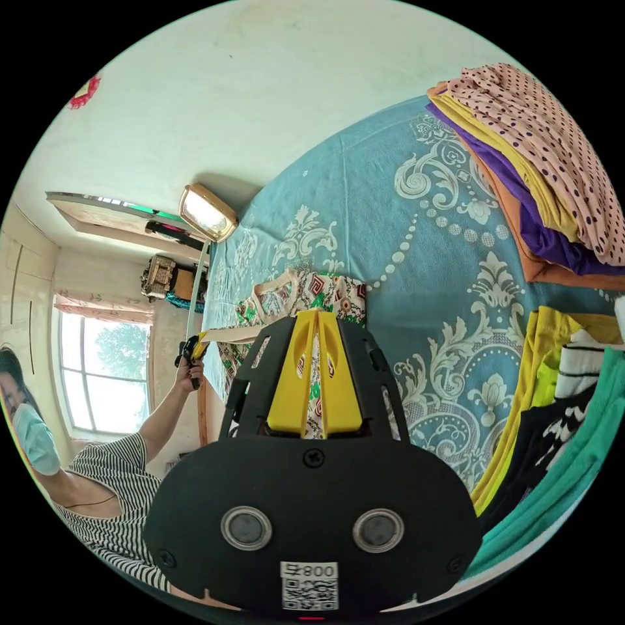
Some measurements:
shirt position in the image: (306,296)
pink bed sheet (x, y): no pink bed sheet in view
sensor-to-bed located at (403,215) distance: 27 centimeters
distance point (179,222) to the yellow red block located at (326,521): not found
